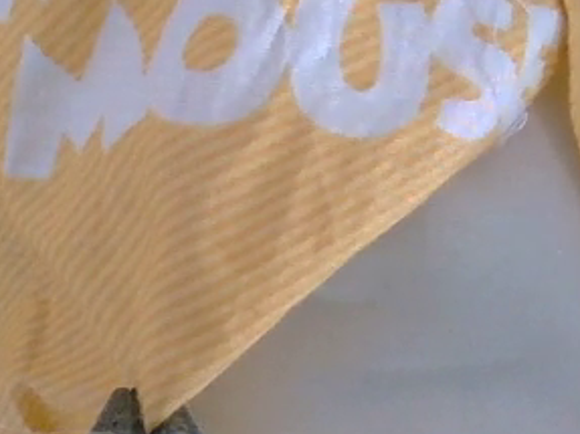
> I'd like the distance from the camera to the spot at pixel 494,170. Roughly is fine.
24cm.
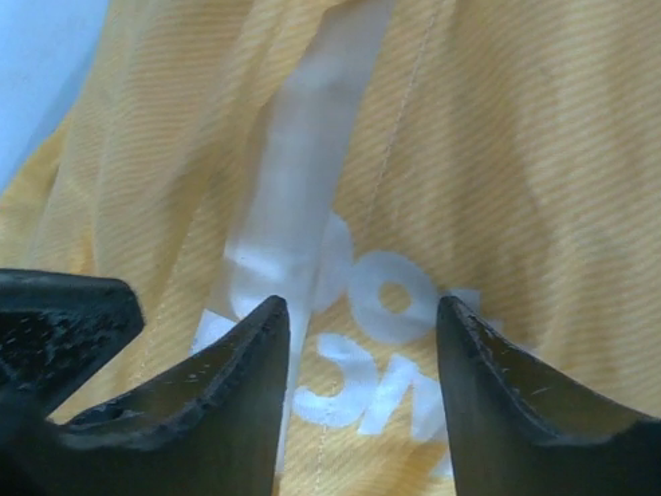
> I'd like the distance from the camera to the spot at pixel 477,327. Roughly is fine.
12cm.
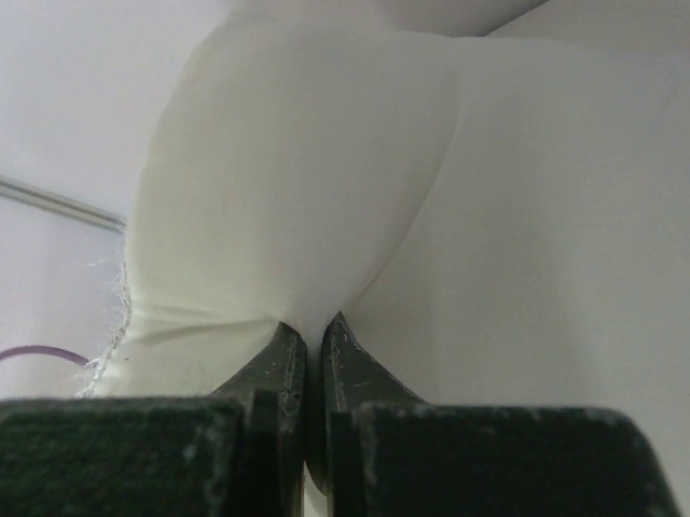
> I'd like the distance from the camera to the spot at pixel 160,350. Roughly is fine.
17cm.
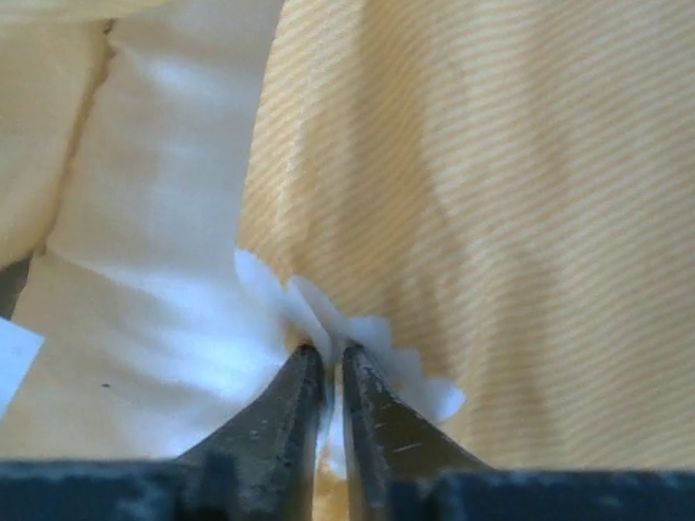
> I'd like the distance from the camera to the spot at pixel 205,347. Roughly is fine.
14cm.
